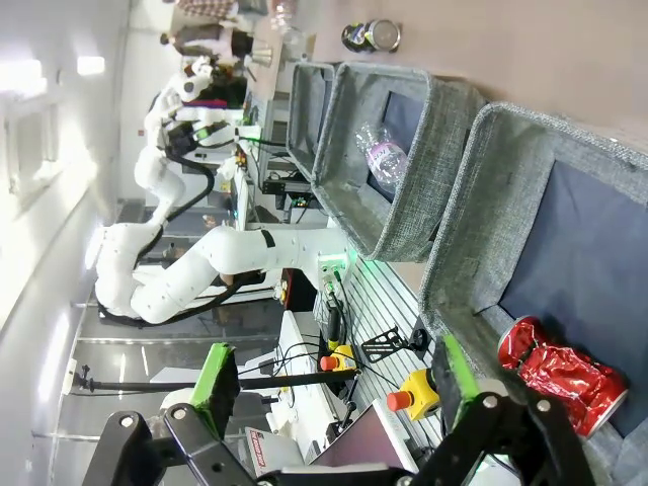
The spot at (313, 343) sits 47.7 inches from the camera.
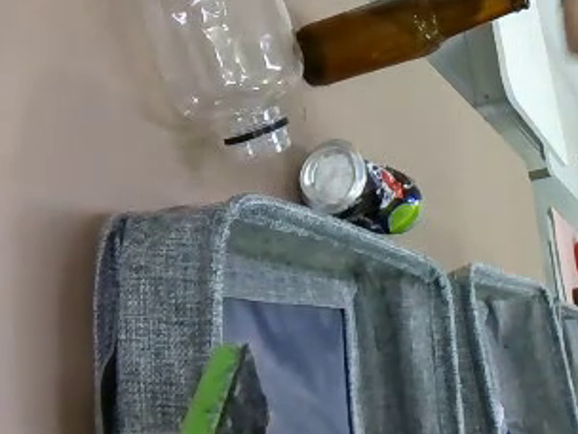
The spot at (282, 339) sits 17.8 inches from the camera.
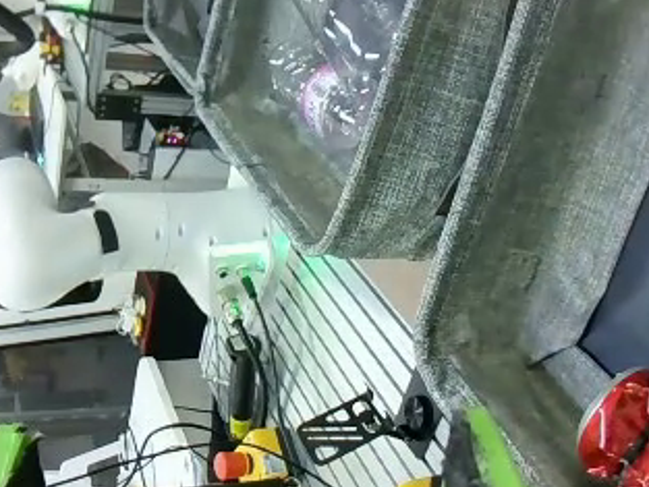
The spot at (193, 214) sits 40.4 inches from the camera.
